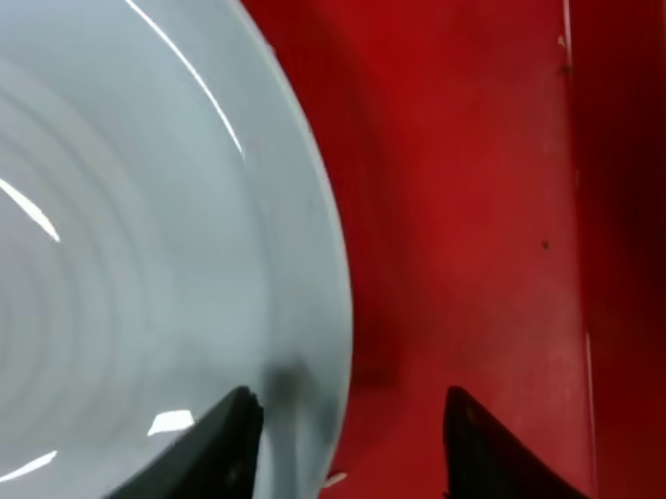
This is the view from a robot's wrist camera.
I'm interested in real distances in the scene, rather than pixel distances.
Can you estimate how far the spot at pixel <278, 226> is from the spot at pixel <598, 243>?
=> roughly 7.3 cm
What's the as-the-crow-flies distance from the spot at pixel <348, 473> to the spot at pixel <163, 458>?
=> roughly 6.3 cm
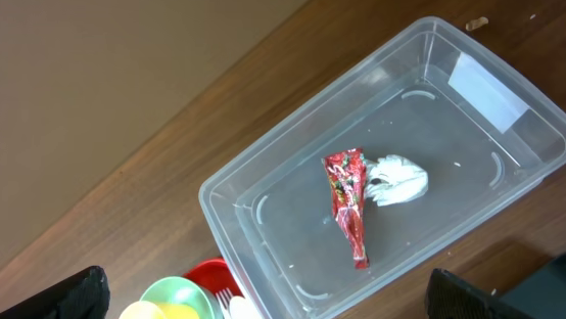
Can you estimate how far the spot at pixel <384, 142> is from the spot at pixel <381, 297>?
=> roughly 18.1 cm
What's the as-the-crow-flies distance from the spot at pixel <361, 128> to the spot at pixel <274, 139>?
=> roughly 12.9 cm
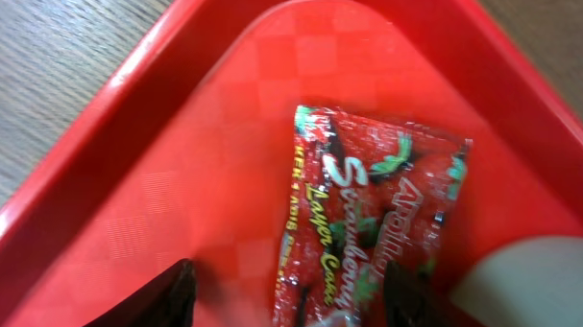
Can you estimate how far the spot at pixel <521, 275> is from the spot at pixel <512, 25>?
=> roughly 9.6 cm
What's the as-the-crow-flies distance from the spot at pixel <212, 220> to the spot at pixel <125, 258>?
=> roughly 2.9 cm
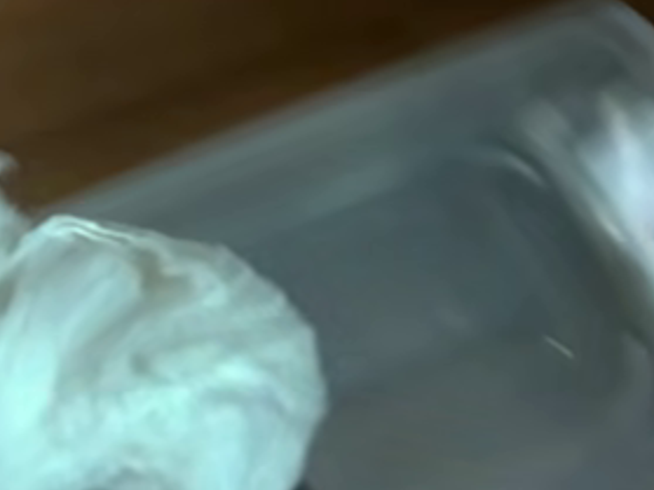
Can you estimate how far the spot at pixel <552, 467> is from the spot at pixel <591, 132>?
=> roughly 16.2 cm
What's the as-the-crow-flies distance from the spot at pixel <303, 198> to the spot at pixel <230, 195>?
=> roughly 5.4 cm
